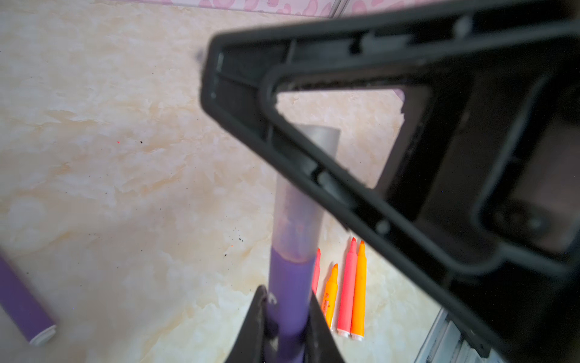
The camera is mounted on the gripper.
Can you tell how far pixel (71, 40) is from the camera? 29.6 centimeters
Of pixel (272, 309) and pixel (72, 184), which one is farther from the camera? pixel (72, 184)
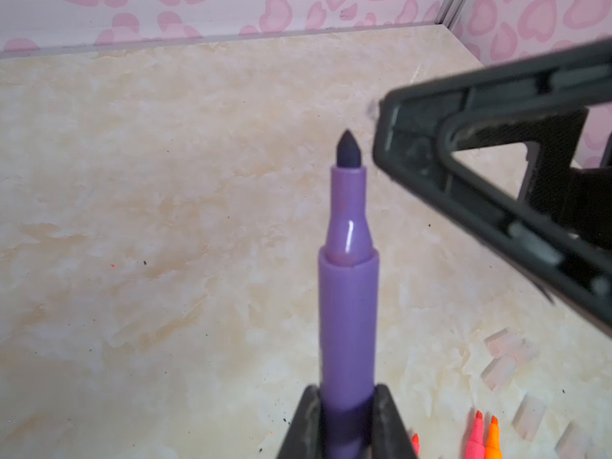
Can you tell how far pixel (82, 3) is from the camera? 42.1 centimeters
Of pixel (40, 433) and pixel (239, 232), which one is farther from the camera? pixel (239, 232)
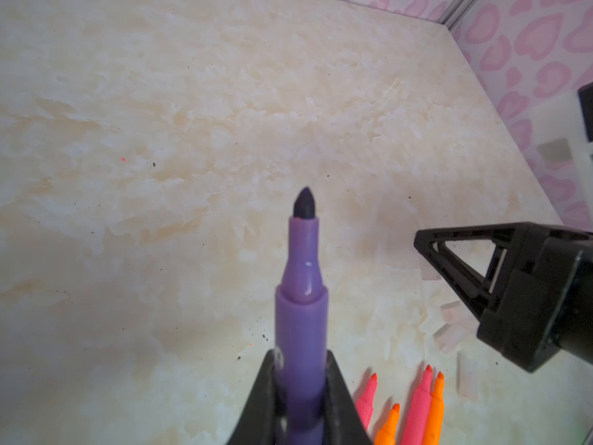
Can you tell how far pixel (538, 295) is from the camera? 12.5 centimeters
Of pixel (215, 231) and pixel (86, 341), which one is farther from the camera? pixel (215, 231)
